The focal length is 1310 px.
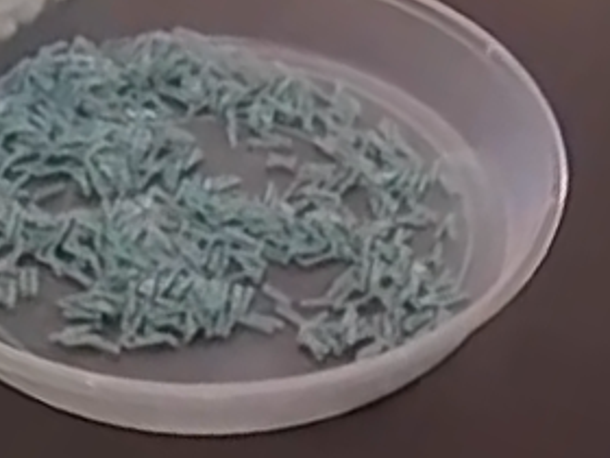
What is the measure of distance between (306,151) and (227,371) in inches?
4.44

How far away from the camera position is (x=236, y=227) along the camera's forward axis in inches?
18.38

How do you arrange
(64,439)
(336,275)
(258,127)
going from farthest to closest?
1. (258,127)
2. (336,275)
3. (64,439)

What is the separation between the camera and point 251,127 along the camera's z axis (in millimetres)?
514

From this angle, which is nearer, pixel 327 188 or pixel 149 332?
pixel 149 332

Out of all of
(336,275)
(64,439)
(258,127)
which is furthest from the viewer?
(258,127)

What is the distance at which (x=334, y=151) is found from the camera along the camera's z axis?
50.2 cm

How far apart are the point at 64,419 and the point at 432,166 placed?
17.5 cm

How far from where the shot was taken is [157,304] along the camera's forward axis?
43.5 centimetres

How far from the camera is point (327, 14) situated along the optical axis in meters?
0.55

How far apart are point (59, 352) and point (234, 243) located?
7.4cm

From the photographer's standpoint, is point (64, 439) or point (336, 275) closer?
point (64, 439)

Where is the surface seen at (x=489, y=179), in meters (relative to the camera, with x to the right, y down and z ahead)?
(0.069, -0.019, 0.492)

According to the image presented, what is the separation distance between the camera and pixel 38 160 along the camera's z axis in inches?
19.33

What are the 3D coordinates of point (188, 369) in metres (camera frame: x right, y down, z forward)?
(-0.037, 0.045, 0.422)

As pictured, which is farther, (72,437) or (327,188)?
(327,188)

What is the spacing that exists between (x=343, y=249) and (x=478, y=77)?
9.8 cm

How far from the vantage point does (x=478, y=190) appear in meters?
0.49

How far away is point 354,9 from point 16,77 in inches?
5.36

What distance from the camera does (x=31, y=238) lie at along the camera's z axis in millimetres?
460

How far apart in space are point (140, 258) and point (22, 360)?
0.08 metres

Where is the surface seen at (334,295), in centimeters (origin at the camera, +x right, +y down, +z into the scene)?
(1.0, 2.3, 44.5)

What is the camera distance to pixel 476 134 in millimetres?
507
